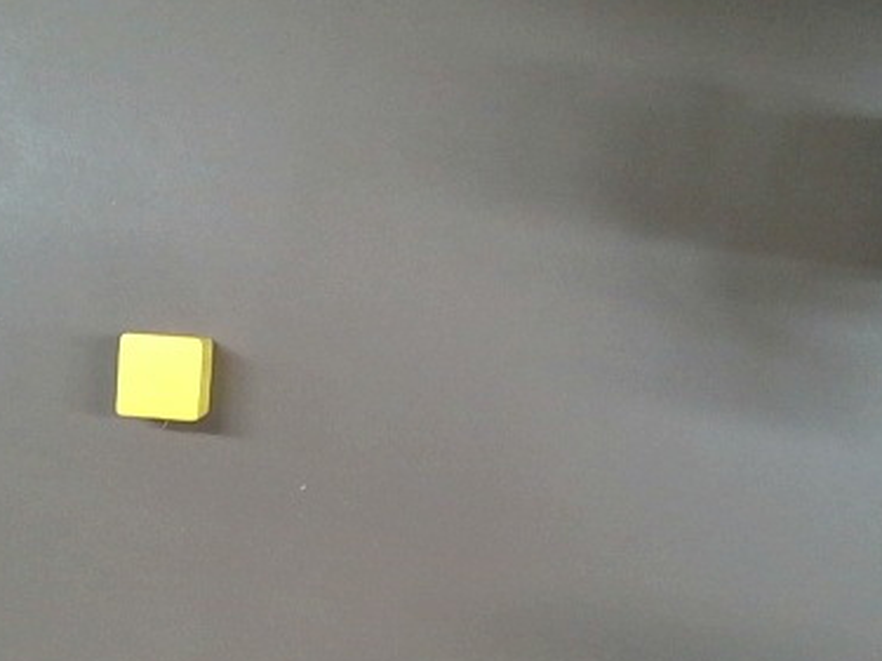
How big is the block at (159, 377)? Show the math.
True size ≈ 6.0 cm
Edge pixels: (117, 375), (216, 381)
Size in pixels = √((216 − 117)² + (381 − 375)²) = 99 px
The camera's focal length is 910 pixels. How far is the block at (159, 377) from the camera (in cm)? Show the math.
Distance = focal length × true size / size in pixels = 910 × 6.0 / 99 = 55.2 cm
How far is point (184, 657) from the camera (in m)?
0.610
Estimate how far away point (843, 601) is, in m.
0.595
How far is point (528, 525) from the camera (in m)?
0.596
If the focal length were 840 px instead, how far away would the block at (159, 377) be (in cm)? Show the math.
Distance = focal length × true size / size in pixels = 840 × 6.0 / 99 = 50.9 cm
